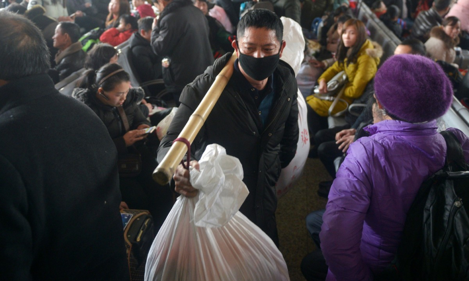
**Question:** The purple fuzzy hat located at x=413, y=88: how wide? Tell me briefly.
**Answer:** Roughly 0.26m.

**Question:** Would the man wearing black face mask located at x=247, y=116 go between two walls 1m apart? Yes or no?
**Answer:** yes

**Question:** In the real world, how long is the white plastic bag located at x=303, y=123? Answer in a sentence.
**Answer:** That's around 0.89m.

